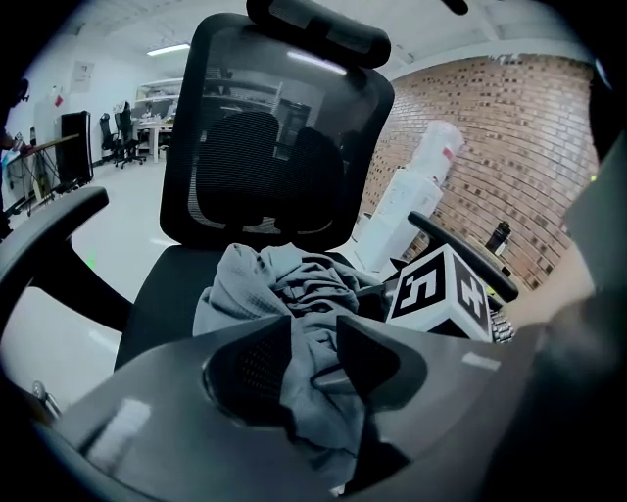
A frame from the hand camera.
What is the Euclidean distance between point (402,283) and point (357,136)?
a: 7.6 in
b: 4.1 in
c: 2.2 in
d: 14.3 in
d
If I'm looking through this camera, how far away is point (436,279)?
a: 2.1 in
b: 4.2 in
b
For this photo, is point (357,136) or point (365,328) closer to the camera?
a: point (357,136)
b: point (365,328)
b
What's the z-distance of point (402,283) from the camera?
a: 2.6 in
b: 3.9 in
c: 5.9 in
c
